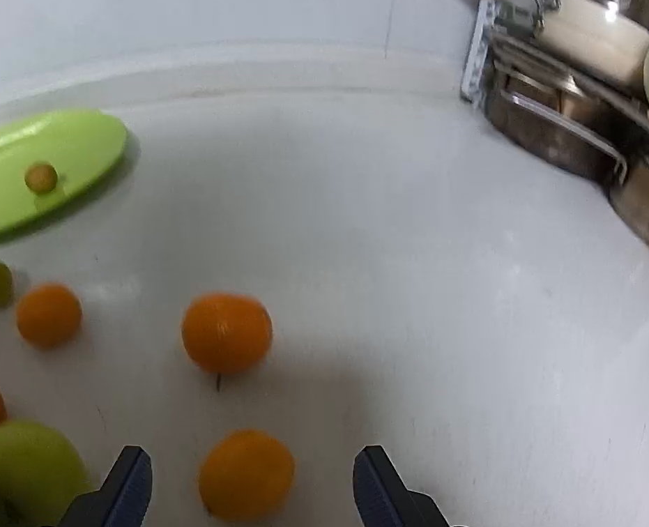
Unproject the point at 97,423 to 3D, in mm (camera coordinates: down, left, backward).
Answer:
(70, 101, -163)

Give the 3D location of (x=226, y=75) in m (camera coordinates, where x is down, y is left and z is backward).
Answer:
(-0.223, 0.104, -0.460)

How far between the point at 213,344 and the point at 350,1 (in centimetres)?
46.7

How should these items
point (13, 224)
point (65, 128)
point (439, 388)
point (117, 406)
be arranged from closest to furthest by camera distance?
point (117, 406) → point (439, 388) → point (13, 224) → point (65, 128)

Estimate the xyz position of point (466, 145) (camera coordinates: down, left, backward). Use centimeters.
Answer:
(-13.5, -16.1, -45.3)

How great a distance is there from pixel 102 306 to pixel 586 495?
0.281 meters

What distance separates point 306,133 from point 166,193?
0.162 metres

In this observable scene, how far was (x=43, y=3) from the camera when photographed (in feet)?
1.072

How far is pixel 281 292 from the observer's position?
24.1 cm

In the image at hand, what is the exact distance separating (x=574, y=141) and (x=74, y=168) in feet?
1.698

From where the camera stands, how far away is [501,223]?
33.9cm

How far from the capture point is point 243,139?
38.4 cm

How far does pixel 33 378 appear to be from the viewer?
17.3 cm

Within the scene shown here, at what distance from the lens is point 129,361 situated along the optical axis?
19.1 centimetres

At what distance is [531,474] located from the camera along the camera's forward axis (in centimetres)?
17.5

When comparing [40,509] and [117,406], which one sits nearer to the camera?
[40,509]

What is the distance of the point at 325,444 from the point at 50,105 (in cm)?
46.0

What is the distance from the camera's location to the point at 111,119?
35.7cm

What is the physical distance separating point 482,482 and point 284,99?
435 mm

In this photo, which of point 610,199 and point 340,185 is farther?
point 610,199

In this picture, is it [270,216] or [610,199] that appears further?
[610,199]

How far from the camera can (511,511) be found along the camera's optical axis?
160mm

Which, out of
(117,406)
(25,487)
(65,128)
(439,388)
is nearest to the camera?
(25,487)
